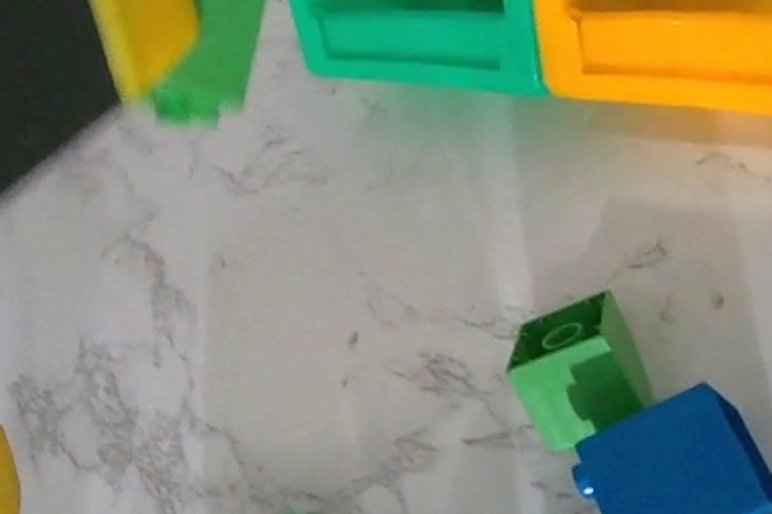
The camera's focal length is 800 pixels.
Which direction, right or left, would you tug the blue brick near [677, 478] to get it nearer the middle of the image?
=> left
If the blue brick near [677, 478] gets towed away from the middle of the image, which side goes last, left or right?
=> left
Annotating this image, I draw a line starting at the green lego near [577, 376] and ending at the gripper. Does it head left or right?
=> left
